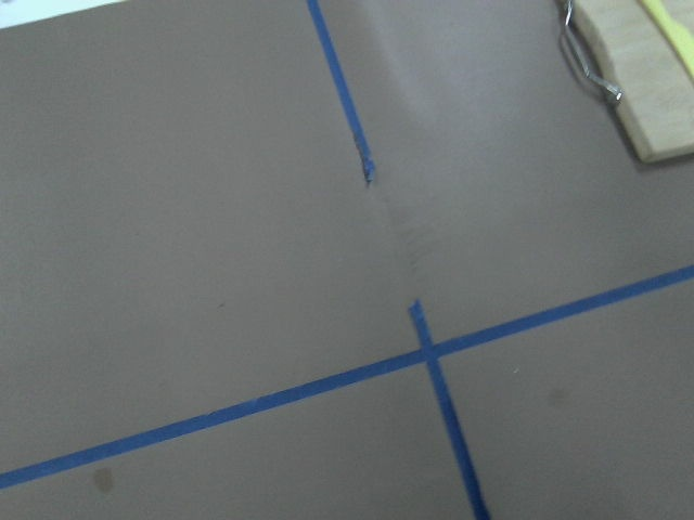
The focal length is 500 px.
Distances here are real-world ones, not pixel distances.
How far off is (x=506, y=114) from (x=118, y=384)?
1.288 feet

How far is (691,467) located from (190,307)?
1.269 ft

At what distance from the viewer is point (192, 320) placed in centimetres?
38.9

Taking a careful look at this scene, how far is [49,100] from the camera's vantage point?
0.452 metres

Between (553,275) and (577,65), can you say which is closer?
(553,275)

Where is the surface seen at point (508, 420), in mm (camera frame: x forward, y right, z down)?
(368, 117, 115)

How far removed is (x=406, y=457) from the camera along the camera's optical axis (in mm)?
359

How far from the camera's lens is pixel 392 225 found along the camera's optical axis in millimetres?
417

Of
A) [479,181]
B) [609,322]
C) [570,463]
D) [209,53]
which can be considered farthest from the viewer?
[209,53]

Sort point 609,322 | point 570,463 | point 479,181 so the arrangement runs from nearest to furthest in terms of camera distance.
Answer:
point 570,463, point 609,322, point 479,181

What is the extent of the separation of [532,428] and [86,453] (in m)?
0.321

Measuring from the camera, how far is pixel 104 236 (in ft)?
1.347

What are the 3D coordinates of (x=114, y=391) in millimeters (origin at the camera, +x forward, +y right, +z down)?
(371, -172, 95)

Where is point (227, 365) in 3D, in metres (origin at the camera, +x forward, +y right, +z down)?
(0.378, -0.090, 0.077)

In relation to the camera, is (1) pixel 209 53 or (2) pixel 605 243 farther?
(1) pixel 209 53

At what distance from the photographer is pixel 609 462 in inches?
14.15

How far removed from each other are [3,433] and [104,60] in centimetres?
32.9

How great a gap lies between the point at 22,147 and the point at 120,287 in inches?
6.41

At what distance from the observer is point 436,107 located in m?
0.455

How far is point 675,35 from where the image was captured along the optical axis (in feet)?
1.501

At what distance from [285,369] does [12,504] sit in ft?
0.679

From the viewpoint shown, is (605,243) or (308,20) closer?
(605,243)

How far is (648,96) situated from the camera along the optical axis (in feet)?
1.442
